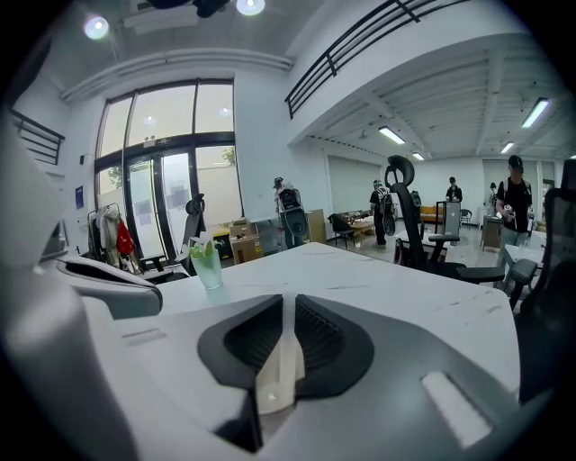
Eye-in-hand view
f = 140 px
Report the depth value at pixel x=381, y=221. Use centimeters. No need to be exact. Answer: I'd say 282 cm.
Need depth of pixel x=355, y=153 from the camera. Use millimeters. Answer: Roughly 3761 mm.
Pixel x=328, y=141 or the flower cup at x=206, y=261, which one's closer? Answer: The nearer one is the flower cup at x=206, y=261.
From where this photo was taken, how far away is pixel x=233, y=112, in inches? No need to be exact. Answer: Roughly 94 in from the viewpoint.
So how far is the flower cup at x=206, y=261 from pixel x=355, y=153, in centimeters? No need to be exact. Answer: Somewhere around 483 cm.
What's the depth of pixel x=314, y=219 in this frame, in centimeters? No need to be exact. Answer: Roughly 326 cm from the viewpoint.
